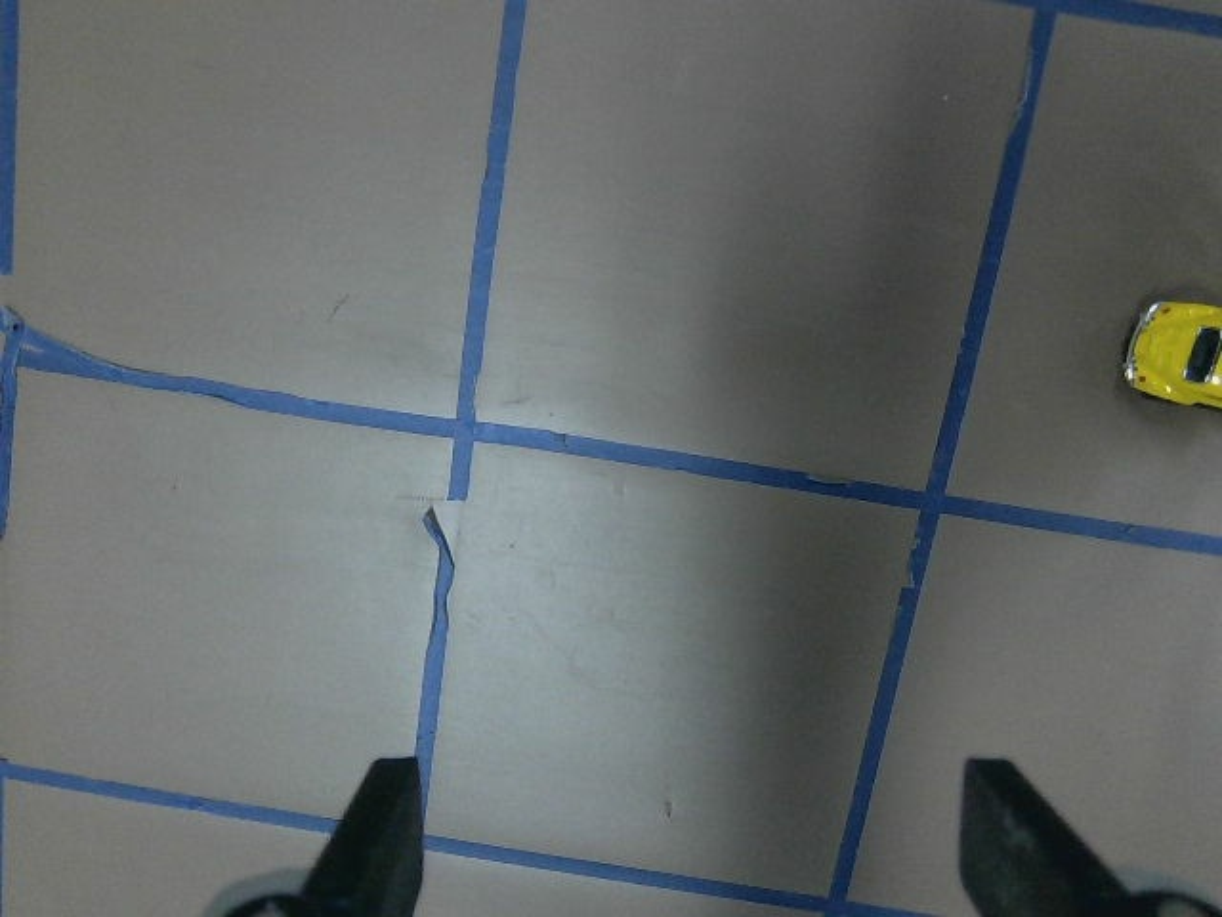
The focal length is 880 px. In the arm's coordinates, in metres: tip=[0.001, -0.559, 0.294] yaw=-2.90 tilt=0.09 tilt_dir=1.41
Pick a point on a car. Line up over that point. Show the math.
Car: pixel (1173, 348)
Spot straight below the gripper: (661, 462)
Offset right in the image: about 0.237 m
Offset up in the image: about 0.057 m
Image right, in the arm's axes = (cos(yaw), sin(yaw)) = (cos(-2.90), sin(-2.90)) = (-0.971, -0.239)
Image up, in the arm's axes = (-sin(yaw), cos(yaw)) = (0.239, -0.971)
Move = offset right * image right + offset up * image up = 0.237 * (-0.971, -0.239) + 0.057 * (0.239, -0.971) = (-0.217, -0.112) m
Goal = tip + move = (0.001, -0.559) + (-0.217, -0.112) = (-0.216, -0.671) m
Length of the move = sqrt((-0.217)^2 + (-0.112)^2) = 0.244 m
Lined up before the move (within 0.02 m)? 0.244 >= 0.02, so no
